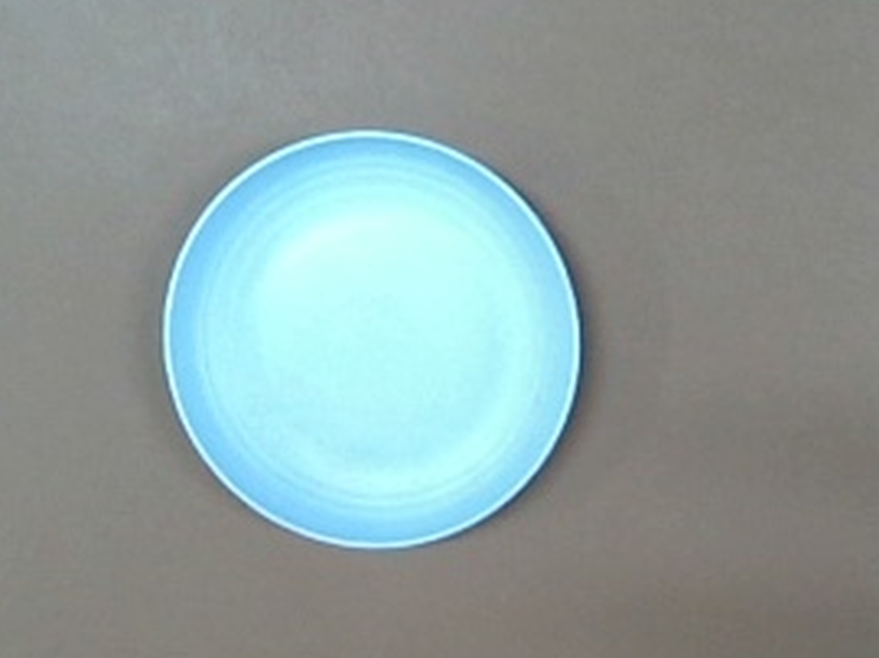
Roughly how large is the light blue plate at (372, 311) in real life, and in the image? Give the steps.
Actual size ≈ 19.9 cm
Edges: (372, 131), (372, 545)
Size in pixels = 545 − 131 = 414 px
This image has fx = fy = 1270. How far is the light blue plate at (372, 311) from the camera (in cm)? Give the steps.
Distance from the camera = focal length × actual size / size in pixels = 1270 × 19.9 / 414 = 61.0 cm
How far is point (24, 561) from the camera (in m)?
0.655
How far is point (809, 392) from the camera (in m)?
0.632
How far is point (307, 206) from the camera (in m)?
0.605
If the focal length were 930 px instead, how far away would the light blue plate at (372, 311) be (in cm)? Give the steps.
Distance from the camera = focal length × actual size / size in pixels = 930 × 19.9 / 414 = 44.7 cm
